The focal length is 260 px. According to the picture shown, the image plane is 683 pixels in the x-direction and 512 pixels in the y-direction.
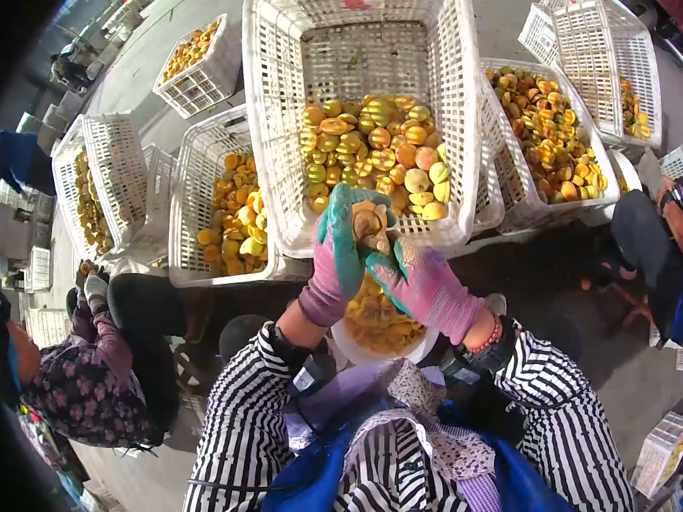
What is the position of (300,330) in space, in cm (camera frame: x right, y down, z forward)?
(-4.7, 8.2, 28.4)

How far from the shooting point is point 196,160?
76.6cm

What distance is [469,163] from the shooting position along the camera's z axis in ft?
1.21

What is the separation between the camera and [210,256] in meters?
0.79

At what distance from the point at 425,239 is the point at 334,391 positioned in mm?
311

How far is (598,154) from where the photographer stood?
0.46 m

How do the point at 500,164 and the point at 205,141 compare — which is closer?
the point at 500,164

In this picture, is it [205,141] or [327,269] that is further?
[205,141]

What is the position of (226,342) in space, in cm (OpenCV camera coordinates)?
(-18.8, 13.6, 37.7)

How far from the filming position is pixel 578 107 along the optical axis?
479mm

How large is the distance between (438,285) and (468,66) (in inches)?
13.28

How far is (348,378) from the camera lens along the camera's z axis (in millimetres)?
419

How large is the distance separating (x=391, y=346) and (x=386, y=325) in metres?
0.06

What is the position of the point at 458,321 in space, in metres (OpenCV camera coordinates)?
(0.115, 0.066, 0.236)

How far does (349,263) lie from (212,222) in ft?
2.37

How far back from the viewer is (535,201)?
47.5 cm

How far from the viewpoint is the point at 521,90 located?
555 millimetres

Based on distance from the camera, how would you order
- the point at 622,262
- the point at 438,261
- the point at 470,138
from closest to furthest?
the point at 438,261 < the point at 470,138 < the point at 622,262

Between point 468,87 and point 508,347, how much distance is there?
0.37m

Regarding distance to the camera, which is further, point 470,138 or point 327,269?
point 470,138

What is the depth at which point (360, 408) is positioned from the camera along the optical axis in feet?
1.26

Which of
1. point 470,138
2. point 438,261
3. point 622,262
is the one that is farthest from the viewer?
point 622,262

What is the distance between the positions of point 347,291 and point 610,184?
2.710 feet
